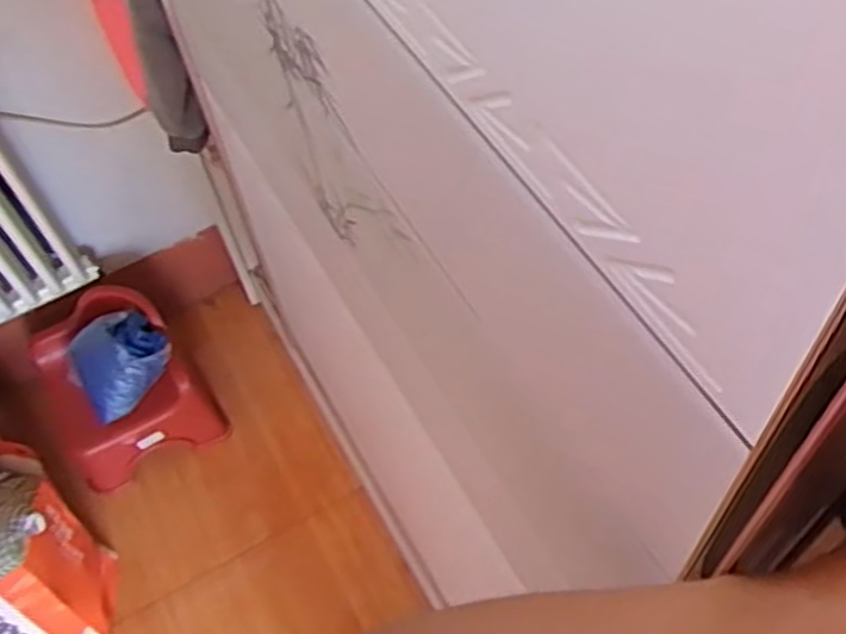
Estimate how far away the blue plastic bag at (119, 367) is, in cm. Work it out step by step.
Endpoints: (91, 407), (165, 333)
Actual size ≈ 19.8 cm
Size in pixels = √((165 − 91)² + (407 − 333)²) = 105 px
Focal length ≈ 870 px
Depth = focal length × actual size / size in pixels = 870 × 19.8 / 105 = 164.1 cm
